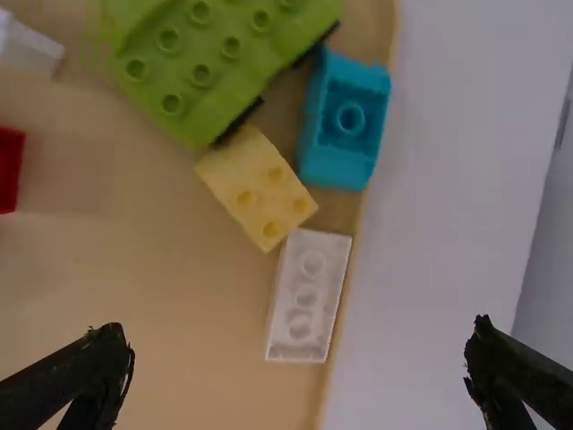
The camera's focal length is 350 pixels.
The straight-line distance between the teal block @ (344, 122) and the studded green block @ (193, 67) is 6.6 centimetres.
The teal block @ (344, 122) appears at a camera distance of 15.5 centimetres.
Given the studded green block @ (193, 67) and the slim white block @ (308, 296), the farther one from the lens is the slim white block.
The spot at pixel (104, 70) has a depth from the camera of 14.2 centimetres.
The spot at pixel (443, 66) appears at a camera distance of 19.2 centimetres.
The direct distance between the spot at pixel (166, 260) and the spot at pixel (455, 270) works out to 16.5 centimetres.
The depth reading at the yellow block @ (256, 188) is 14.5 centimetres.
